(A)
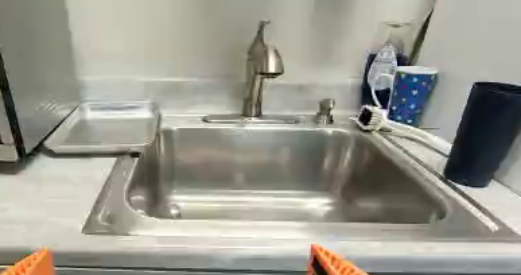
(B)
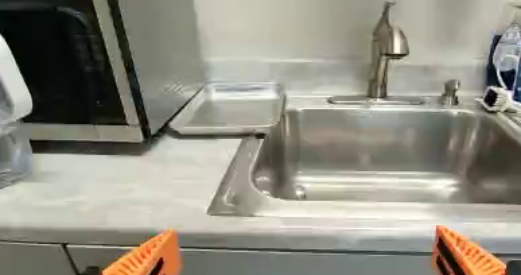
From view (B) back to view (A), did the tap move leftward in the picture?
yes
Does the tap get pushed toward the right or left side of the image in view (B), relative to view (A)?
right
